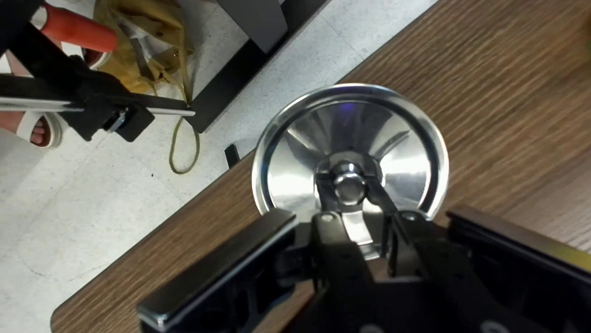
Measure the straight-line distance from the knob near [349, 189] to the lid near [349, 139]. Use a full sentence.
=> Between the knob near [349, 189] and the lid near [349, 139], the distance is 3.0 centimetres.
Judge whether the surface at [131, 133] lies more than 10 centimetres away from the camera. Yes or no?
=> Yes.
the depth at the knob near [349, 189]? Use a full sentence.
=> In camera coordinates, the knob near [349, 189] has a depth of 16.1 centimetres.
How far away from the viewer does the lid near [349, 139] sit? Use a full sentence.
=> The lid near [349, 139] lies at roughly 17.7 centimetres from the camera.
